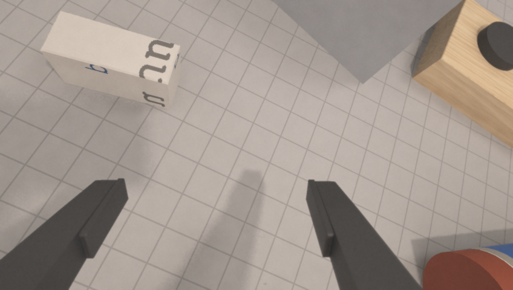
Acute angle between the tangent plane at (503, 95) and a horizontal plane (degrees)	0 degrees
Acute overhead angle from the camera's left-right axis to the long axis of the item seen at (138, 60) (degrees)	10 degrees
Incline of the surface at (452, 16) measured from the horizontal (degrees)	90 degrees
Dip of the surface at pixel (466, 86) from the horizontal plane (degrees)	90 degrees
